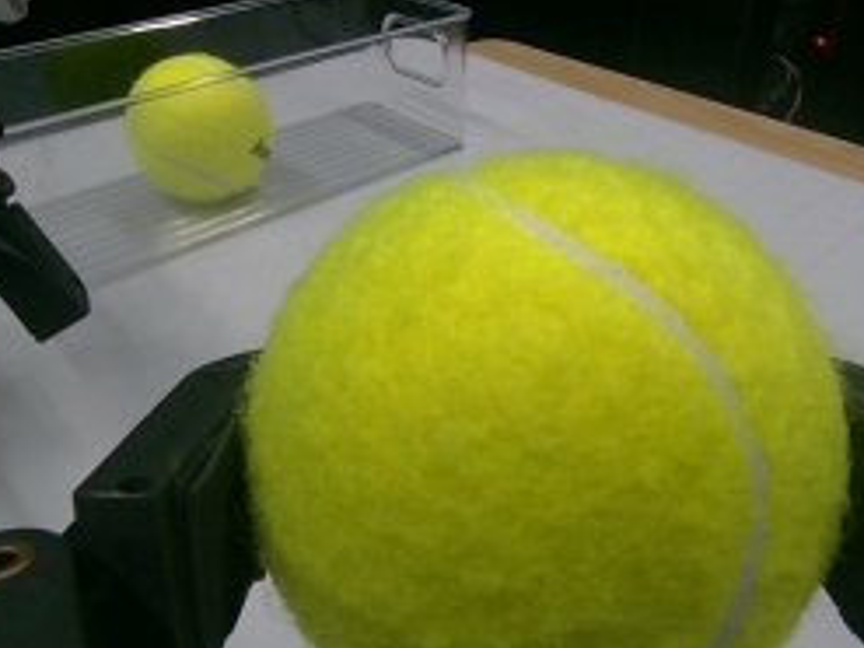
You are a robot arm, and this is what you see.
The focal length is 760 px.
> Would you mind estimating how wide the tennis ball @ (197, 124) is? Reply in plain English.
In reality, the tennis ball @ (197, 124) is 6.1 cm wide.
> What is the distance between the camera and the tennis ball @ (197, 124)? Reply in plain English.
From the viewpoint of this photo, the tennis ball @ (197, 124) is 31.2 cm away.
